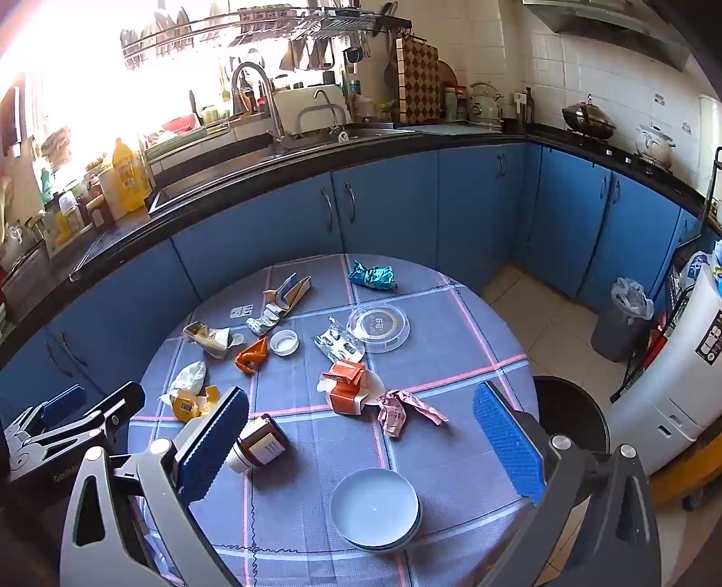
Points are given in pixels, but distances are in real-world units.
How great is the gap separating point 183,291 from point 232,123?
709 millimetres

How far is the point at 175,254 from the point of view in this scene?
45.5 cm

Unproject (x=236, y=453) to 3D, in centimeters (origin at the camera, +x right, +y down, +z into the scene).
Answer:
(-12.5, 14.8, 23.1)

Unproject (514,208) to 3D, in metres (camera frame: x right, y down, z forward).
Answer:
(0.768, -0.490, 1.172)

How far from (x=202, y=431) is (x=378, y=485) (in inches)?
6.70

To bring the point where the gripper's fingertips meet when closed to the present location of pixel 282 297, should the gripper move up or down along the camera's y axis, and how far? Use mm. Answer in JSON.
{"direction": "up", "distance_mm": 51}

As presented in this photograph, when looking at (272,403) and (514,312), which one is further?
(514,312)

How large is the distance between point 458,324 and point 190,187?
927 mm

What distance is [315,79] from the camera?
0.86 meters

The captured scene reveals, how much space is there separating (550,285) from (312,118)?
146.2cm

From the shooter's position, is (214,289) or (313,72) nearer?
(214,289)

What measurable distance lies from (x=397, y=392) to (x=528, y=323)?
1.14 metres

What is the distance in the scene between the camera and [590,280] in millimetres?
1044

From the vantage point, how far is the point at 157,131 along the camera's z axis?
0.59 meters

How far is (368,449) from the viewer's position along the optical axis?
10.39 inches

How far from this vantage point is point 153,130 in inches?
22.78

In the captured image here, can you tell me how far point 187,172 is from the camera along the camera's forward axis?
2.507ft

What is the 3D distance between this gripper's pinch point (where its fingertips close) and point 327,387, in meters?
0.20

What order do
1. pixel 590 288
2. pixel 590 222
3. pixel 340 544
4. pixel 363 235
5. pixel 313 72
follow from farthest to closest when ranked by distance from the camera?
pixel 590 288, pixel 590 222, pixel 313 72, pixel 363 235, pixel 340 544

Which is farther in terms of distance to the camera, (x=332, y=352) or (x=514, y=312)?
(x=514, y=312)

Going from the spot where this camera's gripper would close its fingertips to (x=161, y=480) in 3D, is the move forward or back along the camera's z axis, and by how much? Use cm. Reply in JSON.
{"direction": "back", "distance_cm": 8.0}

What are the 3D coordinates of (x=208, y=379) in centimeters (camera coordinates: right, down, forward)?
(-22.0, 10.6, 34.8)

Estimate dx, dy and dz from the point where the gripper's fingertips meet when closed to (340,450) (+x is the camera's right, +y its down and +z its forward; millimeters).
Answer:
(-22, 116, 135)

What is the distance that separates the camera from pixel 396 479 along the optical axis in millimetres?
194

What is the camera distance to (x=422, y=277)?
46.7 centimetres

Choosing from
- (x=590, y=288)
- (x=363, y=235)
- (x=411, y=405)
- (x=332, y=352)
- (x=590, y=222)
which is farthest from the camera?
(x=590, y=288)

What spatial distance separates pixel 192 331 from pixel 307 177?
39.7 cm
